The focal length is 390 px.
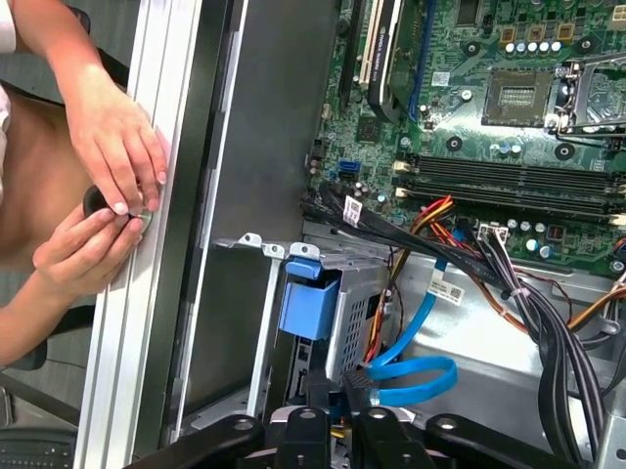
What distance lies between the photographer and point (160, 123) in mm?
468

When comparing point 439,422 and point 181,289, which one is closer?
point 439,422

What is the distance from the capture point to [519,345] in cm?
29.3

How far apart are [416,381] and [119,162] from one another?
0.37m

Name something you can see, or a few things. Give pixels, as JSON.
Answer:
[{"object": "black plug", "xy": [370, 370]}, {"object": "table rail", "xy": [146, 322]}]

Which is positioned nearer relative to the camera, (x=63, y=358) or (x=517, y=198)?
(x=517, y=198)

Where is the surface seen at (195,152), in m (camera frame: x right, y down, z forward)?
(-0.063, -0.047, 0.213)

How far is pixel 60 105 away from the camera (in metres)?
0.79

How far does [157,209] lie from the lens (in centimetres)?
46.5

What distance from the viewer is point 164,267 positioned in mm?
219

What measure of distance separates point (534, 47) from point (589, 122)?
0.07 m

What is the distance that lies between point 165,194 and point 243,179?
9.84 inches

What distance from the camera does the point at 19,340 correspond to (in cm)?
55.0

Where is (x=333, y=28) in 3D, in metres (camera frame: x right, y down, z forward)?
(0.020, -0.189, 0.347)

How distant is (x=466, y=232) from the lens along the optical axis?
10.09 inches

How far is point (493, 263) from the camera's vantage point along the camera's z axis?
238 mm

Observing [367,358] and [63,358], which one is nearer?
[367,358]

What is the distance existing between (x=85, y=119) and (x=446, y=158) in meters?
0.39
